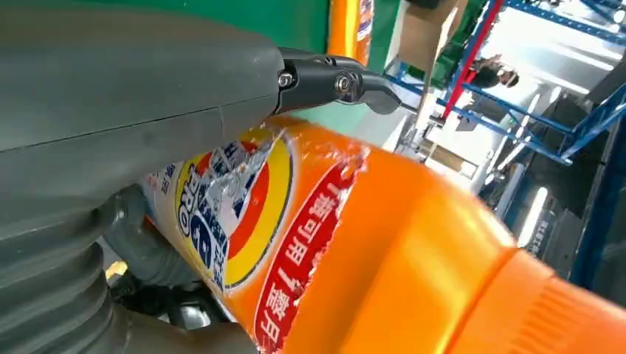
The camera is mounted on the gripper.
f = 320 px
Camera-to-point at (264,29) range?
Depth: 40.8 cm.

